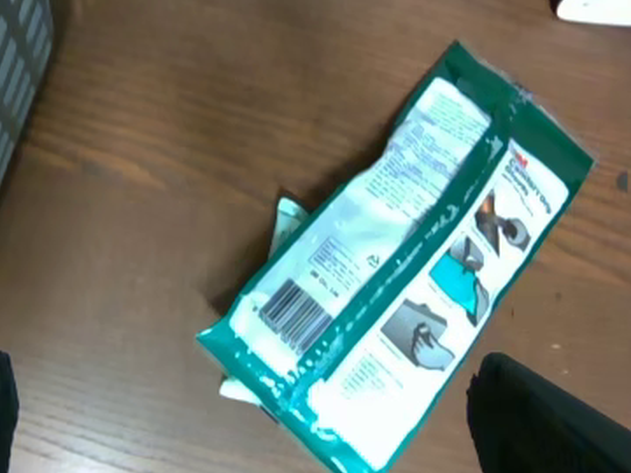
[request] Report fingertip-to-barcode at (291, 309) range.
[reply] roughly 25.6 cm
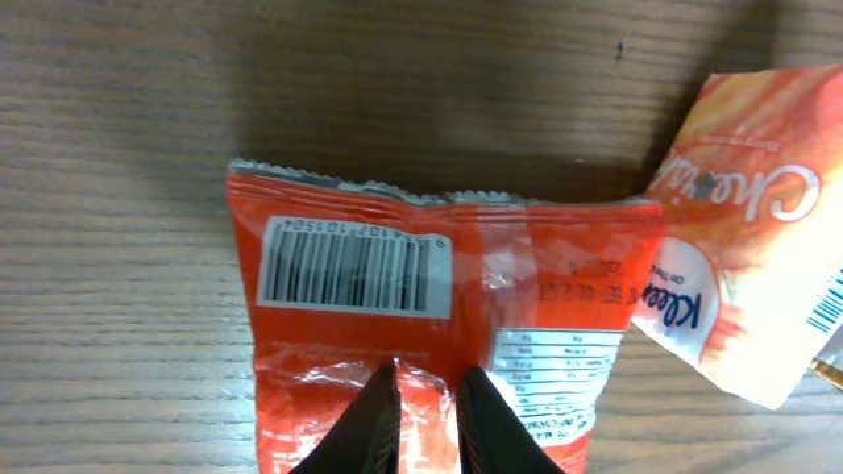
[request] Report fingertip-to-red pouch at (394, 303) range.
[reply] roughly 2.0 cm
